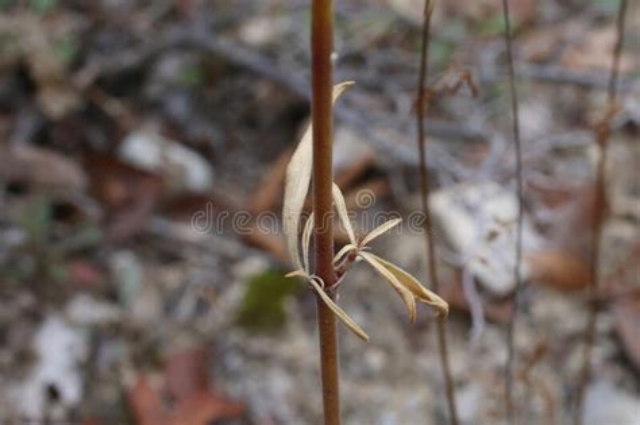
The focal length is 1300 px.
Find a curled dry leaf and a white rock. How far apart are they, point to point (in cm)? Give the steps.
Curled dry leaf: at (300, 185), depth ≈ 30.4 cm
White rock: at (484, 231), depth ≈ 51.3 cm
Difference in the image plane ≈ 7.1 cm
Depth difference = 51.3 − 30.4 = 20.9 cm
Straight-line distance = √(difference in the image plane² + depth difference²) = √(7.1² + 20.9²) = 22.1 cm
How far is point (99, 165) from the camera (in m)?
0.600
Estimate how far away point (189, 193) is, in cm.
59.4
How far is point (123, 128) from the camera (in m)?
0.621
